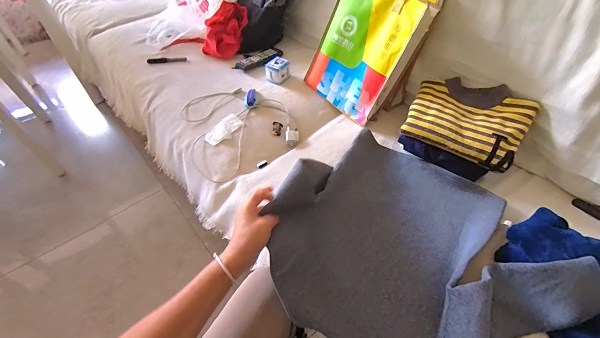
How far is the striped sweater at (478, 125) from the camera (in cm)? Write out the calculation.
Edges: (417, 93), (524, 138)
True size ≈ 27.5 cm
Size in pixels = sqrt((524 - 417)^2 + (138 - 93)^2) = 116 px
Focal length ≈ 280 px
Depth = focal length * true size / size in pixels = 280 * 27.5 / 116 = 66.4 cm
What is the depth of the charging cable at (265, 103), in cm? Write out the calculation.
Edges: (190, 148), (296, 123)
True size ≈ 30.9 cm
Size in pixels = sqrt((296 - 190)^2 + (148 - 123)^2) = 109 px
Depth = focal length * true size / size in pixels = 280 * 30.9 / 109 = 79.4 cm
